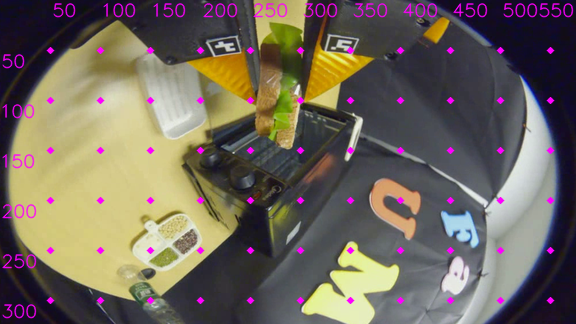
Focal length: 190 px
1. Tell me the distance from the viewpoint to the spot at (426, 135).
0.771 m
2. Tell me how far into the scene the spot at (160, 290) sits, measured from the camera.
0.310 m
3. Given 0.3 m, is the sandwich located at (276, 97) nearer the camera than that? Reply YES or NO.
YES
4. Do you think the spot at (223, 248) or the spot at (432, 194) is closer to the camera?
the spot at (223, 248)
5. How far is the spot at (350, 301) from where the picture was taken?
0.410 m
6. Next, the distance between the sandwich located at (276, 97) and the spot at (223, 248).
0.605 m
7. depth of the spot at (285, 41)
0.096 m
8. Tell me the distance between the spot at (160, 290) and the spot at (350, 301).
0.627 m
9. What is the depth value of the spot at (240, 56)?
0.076 m
